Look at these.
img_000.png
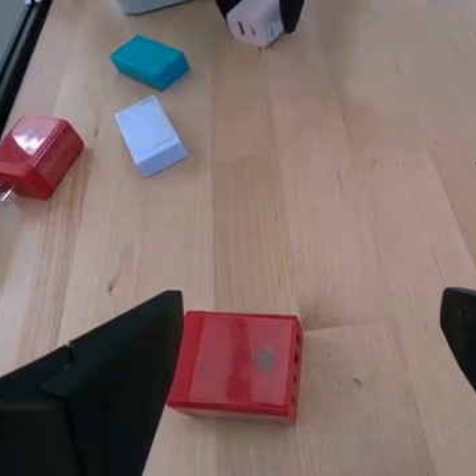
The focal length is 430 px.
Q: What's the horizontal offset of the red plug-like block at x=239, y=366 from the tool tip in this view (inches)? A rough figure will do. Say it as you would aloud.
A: one inch left
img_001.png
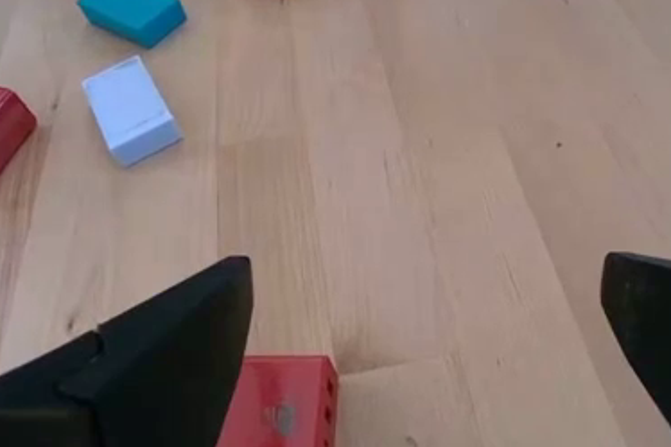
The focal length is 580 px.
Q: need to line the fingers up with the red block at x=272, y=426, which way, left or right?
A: left
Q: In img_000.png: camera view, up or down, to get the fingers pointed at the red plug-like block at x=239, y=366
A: down
